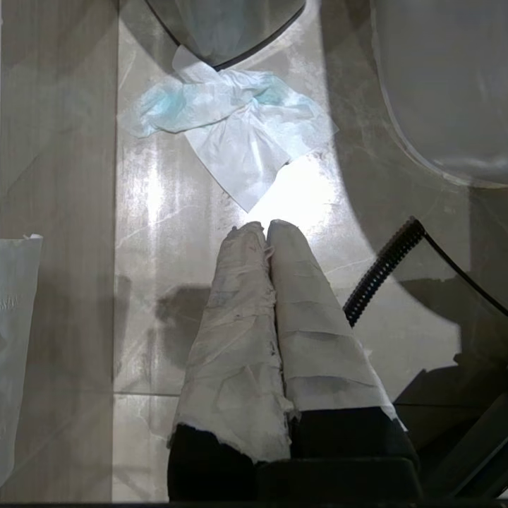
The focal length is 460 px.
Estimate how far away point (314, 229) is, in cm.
59.8
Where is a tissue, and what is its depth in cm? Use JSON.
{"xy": [252, 124], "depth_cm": 59.3}
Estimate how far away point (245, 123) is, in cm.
59.3
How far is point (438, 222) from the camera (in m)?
0.59
